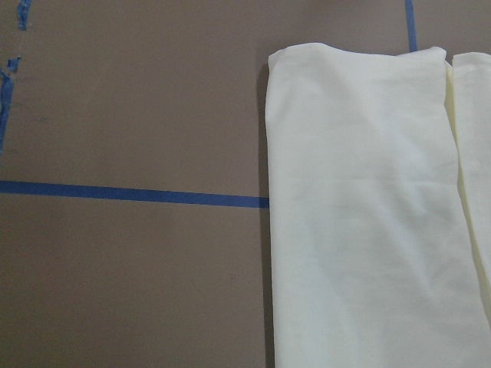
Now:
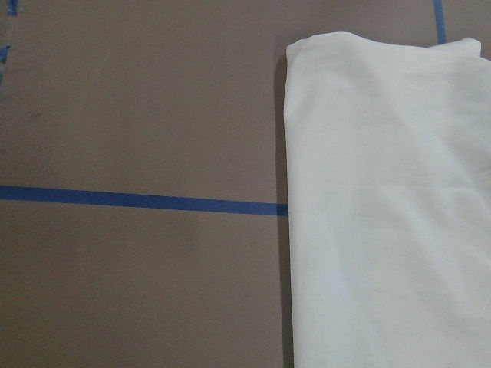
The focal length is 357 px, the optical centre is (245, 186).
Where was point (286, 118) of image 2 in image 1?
[267, 120]
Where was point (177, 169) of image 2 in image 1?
[170, 166]
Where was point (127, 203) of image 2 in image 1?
[126, 196]
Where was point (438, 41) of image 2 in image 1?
[409, 49]
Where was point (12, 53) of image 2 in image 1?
[22, 64]
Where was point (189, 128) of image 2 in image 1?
[180, 129]
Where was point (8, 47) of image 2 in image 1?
[18, 58]
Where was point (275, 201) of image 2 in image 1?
[257, 194]
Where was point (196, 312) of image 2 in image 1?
[187, 291]
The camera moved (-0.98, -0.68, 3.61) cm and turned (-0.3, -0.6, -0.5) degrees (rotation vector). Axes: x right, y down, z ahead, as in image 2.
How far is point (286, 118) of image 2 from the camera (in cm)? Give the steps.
Match in image 1: (267, 120)
Lens distortion: small
Corrected for the turn = (267, 120) rotated by (0.3, 0.6, 0.5) degrees = (271, 118)
Parallax in x = 271 - 286 = -15 px
Pixels from centre = 271 - 245 = 26 px
Depth = (focal length * move right - pixels from centre * move ahead) / parallax = (357 * (-0.98) - 26 * 3.61) / (-15) = (-349.86 - 93.86) / (-15) = -443.72 / (-15) = 29.6 cm
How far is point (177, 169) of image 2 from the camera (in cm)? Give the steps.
Match in image 1: (170, 166)
Lens distortion: small
Corrected for the turn = (170, 166) rotated by (0.3, 0.6, 0.5) degrees = (174, 164)
Parallax in y = 164 - 169 = -5 px, too small to triangulate
Depth by eye ~ 27.9 cm
